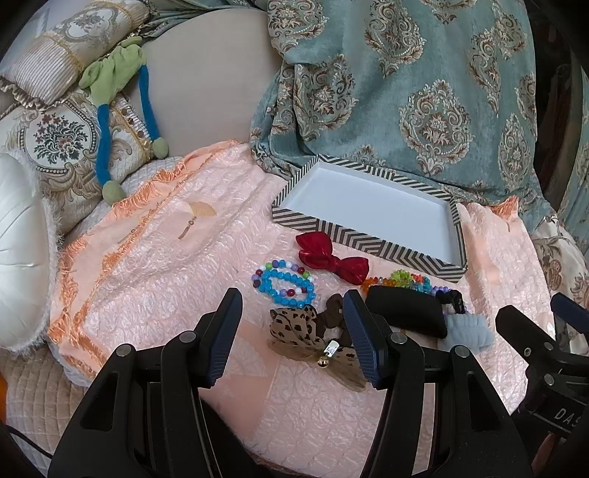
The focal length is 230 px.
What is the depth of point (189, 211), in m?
0.399
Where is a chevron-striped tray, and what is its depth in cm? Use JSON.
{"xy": [328, 186], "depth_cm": 46.1}
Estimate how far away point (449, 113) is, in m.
0.402
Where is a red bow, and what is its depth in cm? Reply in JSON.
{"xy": [316, 254], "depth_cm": 29.6}
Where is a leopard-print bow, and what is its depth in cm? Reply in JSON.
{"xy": [295, 339], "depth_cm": 20.0}
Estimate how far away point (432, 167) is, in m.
0.467
